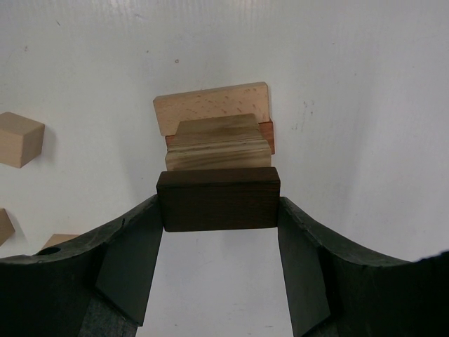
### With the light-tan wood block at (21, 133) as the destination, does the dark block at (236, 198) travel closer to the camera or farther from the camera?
farther

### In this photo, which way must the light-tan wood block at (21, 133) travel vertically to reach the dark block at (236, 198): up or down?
down

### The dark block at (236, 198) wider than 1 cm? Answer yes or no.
Yes.

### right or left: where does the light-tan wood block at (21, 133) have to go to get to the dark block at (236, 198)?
right

